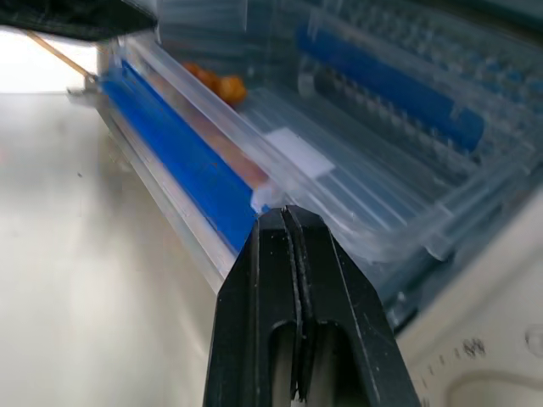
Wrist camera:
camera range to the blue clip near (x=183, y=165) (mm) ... 153
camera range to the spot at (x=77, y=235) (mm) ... 199
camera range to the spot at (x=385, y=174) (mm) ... 252
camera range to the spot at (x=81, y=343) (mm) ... 154
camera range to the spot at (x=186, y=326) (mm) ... 174
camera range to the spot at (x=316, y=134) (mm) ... 275
